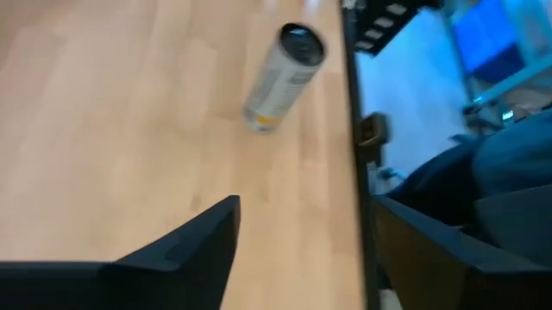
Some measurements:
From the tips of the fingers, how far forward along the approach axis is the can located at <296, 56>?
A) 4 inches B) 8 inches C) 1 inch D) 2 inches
B
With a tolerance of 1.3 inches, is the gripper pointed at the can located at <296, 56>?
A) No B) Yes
A
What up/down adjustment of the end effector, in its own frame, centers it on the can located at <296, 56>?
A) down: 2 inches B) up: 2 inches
B
